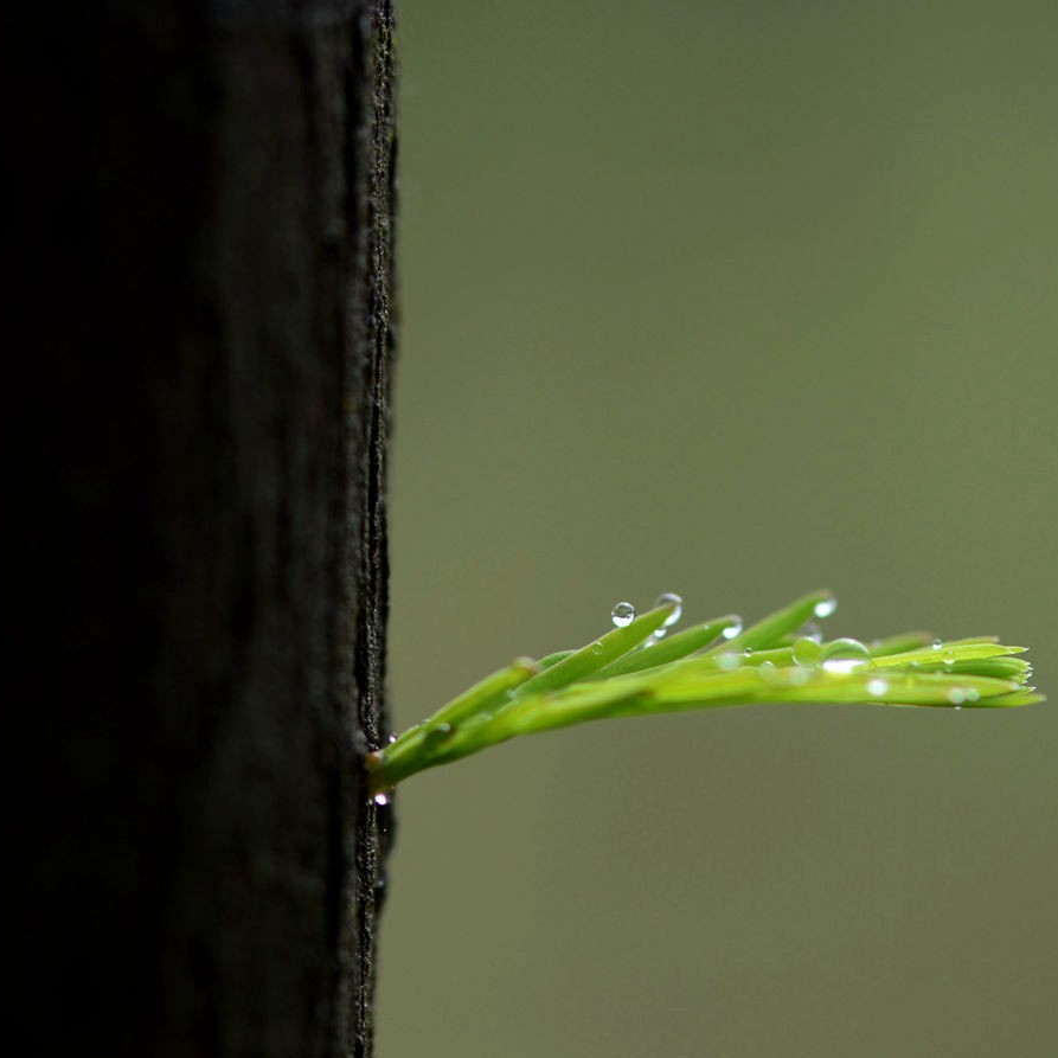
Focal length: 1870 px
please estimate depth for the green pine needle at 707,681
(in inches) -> It's 4.1 in away.
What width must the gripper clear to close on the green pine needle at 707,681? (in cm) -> 0.7 cm or so.
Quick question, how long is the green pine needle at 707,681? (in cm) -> Estimated 3.8 cm.
